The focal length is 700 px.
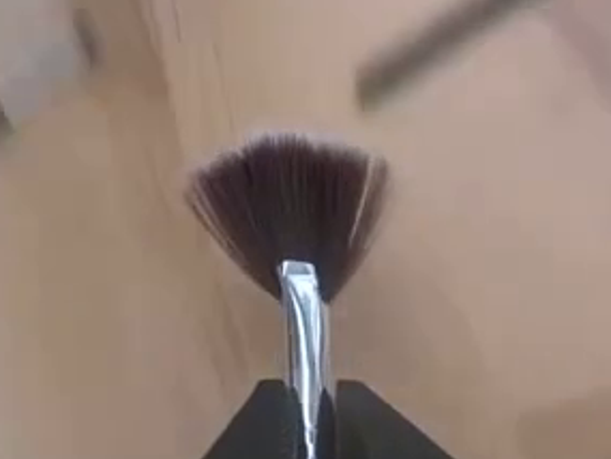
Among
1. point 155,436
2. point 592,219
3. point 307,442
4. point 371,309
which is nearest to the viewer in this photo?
point 307,442

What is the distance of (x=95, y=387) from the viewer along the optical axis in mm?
137

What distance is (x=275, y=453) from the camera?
0.255ft

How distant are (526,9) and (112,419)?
0.170 metres

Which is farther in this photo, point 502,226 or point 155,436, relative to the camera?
point 502,226

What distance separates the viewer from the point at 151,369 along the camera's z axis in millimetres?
140

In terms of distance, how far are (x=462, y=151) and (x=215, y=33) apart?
0.257 ft

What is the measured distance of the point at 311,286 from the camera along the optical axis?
0.125 meters

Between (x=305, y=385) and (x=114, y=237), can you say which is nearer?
(x=305, y=385)

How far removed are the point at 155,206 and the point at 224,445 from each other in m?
0.096

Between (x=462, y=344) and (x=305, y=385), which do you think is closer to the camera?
(x=305, y=385)

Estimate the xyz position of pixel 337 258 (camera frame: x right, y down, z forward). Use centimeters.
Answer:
(0.5, 0.6, 12.9)

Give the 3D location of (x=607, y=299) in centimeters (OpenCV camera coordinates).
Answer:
(6.6, 1.6, 16.0)

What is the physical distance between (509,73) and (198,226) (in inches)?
3.91

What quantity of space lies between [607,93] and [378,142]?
67 millimetres

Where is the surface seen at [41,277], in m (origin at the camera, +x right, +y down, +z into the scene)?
(-0.059, 0.011, 0.152)

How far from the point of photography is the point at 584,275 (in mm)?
163

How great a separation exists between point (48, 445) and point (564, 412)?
0.103 m

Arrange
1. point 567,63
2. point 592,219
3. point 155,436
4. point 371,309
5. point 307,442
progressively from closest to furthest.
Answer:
point 307,442 < point 155,436 < point 371,309 < point 592,219 < point 567,63

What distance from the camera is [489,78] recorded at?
7.94 inches

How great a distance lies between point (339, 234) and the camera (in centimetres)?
13.0

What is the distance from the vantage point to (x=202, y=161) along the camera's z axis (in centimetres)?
17.6

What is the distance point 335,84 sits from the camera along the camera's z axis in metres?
0.196
